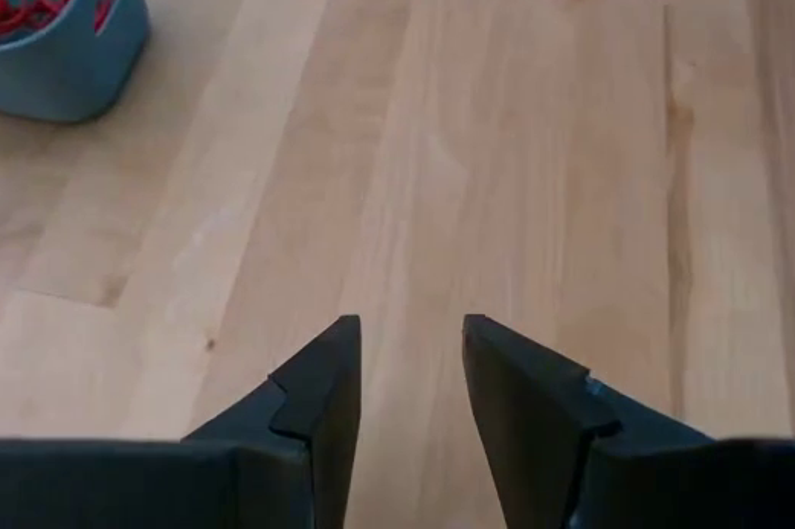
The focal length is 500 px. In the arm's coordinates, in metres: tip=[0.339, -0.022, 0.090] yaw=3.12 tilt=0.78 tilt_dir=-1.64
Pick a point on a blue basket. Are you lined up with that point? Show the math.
Blue basket: at (49, 76)
Where the gripper would land, going straight down: (384, 407)
Gap right in the picture: about -0.144 m
Gap up in the picture: about 0.131 m
Picture right, in the arm's axes = (cos(yaw), sin(yaw)) = (cos(3.12), sin(3.12)) = (-1.000, 0.022)
Picture up, in the arm's axes = (-sin(yaw), cos(yaw)) = (-0.022, -1.000)
Move = gap right * picture right + gap up * picture up = -0.144 * (-1.000, 0.022) + 0.131 * (-0.022, -1.000) = (0.141, -0.134) m
Goal = tip + move = (0.339, -0.022) + (0.141, -0.134) = (0.480, -0.156) m
Distance to move = sqrt(0.141^2 + (-0.134)^2) = 0.195 m
Lined up (within 0.02 m)? 0.195 >= 0.02, so no
